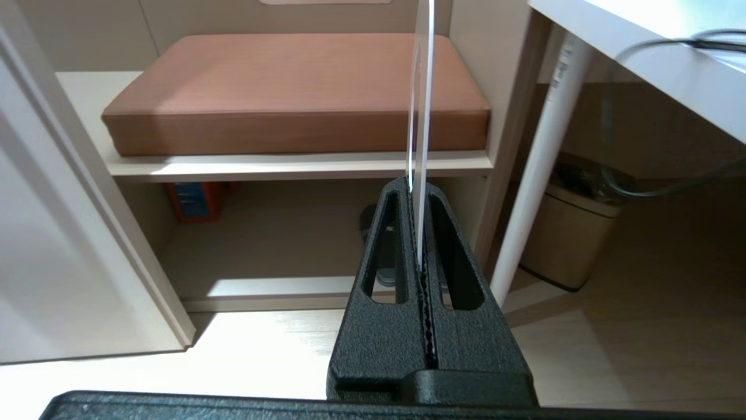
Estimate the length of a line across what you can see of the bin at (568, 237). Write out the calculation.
Physical size ≈ 33.9 cm
Edge pixels: (552, 283), (597, 163)
Size in pixels = √((597 − 552)² + (283 − 163)²) = 128 px
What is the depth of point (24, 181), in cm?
55.0
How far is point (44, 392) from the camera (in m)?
0.796
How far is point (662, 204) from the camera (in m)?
1.285
